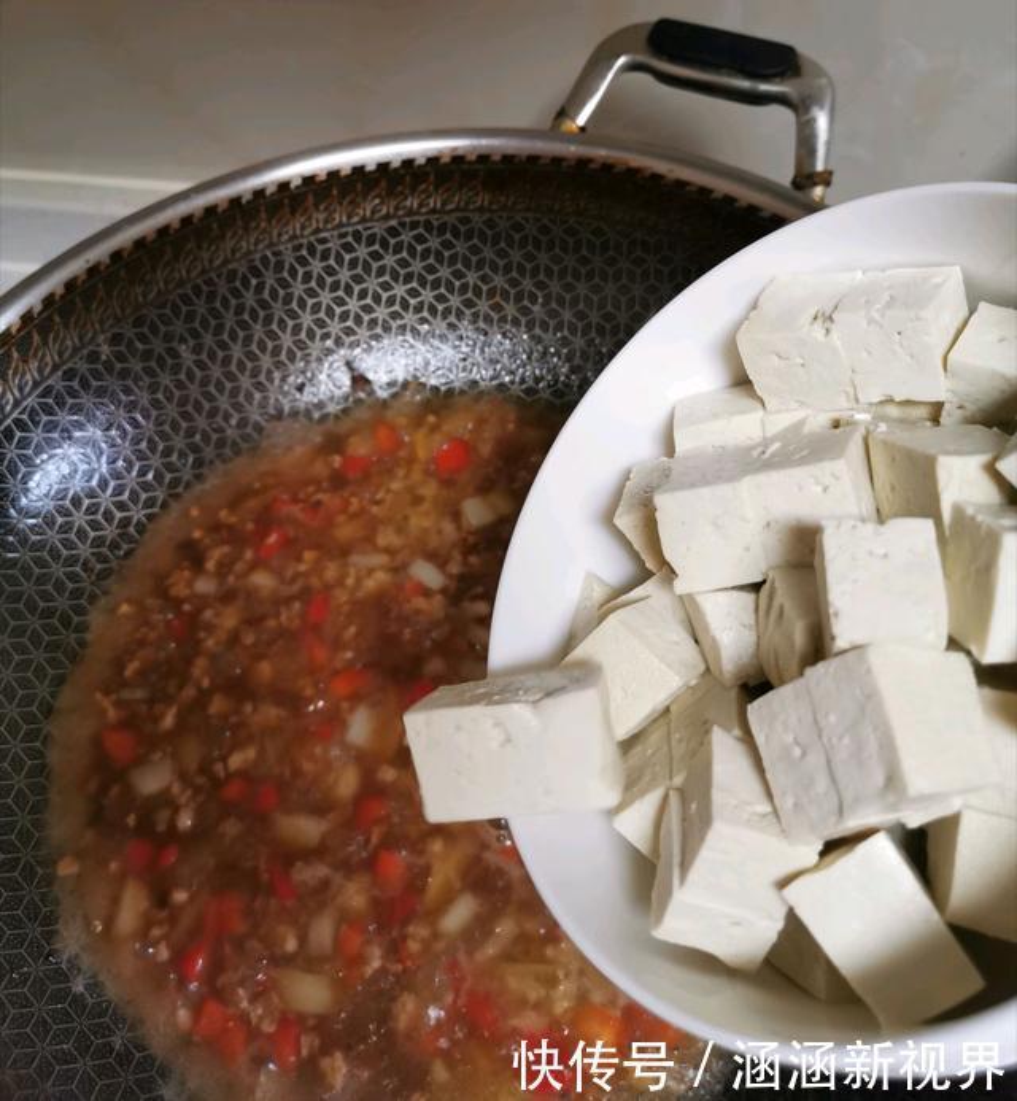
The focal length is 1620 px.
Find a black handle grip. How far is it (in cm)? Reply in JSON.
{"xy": [722, 50], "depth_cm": 54.2}
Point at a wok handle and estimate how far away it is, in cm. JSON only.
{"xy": [720, 80], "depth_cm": 54.3}
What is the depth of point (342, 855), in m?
0.55
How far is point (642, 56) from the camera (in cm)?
54.8
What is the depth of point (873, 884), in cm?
42.6
